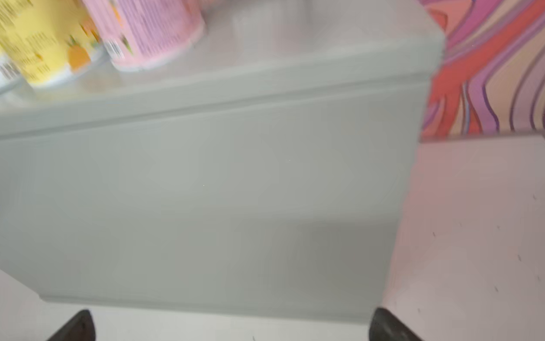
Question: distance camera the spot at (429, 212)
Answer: Around 49.1 centimeters.

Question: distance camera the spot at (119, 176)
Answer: Around 22.0 centimeters.

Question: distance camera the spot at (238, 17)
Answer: Around 20.6 centimeters.

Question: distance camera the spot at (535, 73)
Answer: Around 52.8 centimeters.

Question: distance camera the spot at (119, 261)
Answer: Around 33.0 centimeters.

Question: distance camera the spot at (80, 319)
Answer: Around 8.1 centimeters.

